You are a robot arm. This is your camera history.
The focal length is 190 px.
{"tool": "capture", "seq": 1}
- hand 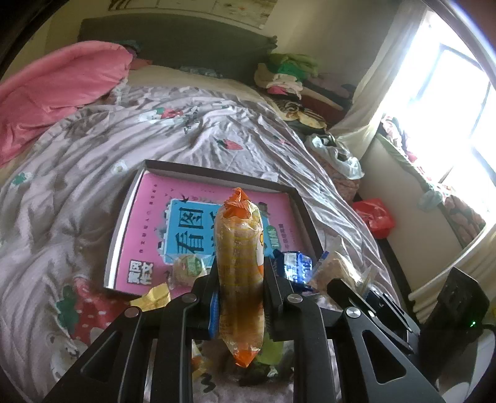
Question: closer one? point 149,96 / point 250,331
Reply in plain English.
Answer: Of the two, point 149,96 and point 250,331, the one nearest the camera is point 250,331.

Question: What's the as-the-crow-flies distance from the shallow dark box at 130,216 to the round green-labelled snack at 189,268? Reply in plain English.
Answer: Taking depth into account, the shallow dark box at 130,216 and the round green-labelled snack at 189,268 are 12.0 cm apart.

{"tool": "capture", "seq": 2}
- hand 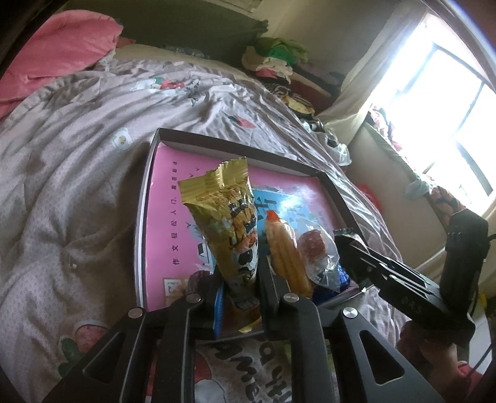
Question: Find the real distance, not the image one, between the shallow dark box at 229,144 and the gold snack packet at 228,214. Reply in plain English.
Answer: Between the shallow dark box at 229,144 and the gold snack packet at 228,214, the distance is 20.0 cm.

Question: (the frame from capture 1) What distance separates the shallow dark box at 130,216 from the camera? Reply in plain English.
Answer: The shallow dark box at 130,216 has a depth from the camera of 23.8 cm.

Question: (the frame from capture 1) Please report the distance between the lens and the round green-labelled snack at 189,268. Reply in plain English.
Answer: Looking through the camera, the round green-labelled snack at 189,268 is about 20.2 cm away.

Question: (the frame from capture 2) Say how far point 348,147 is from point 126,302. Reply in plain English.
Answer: A straight line from point 348,147 to point 126,302 would be 197.0 cm long.

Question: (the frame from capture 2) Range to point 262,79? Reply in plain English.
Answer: Measured from the camera, point 262,79 is 127.6 cm away.

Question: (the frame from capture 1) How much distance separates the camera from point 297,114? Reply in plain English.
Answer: Point 297,114 has a depth from the camera of 142.4 cm.

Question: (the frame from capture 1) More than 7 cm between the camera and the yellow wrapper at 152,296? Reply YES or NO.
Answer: YES

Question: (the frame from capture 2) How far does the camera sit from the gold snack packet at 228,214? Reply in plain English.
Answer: The range from the camera to the gold snack packet at 228,214 is 7.9 cm.

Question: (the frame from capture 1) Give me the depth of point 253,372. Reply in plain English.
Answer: Point 253,372 sits 15.9 cm from the camera.

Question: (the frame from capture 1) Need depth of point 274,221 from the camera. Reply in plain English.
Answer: Looking through the camera, point 274,221 is about 34.0 cm away.

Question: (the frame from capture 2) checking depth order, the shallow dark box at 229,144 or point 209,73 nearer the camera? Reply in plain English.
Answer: Of the shallow dark box at 229,144 and point 209,73, the camera is closer to the shallow dark box at 229,144.

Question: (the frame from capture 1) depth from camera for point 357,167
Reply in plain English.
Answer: The depth of point 357,167 is 123.6 cm.

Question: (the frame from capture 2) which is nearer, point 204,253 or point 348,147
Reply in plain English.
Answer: Of point 348,147 and point 204,253, the one nearer the lens is point 204,253.

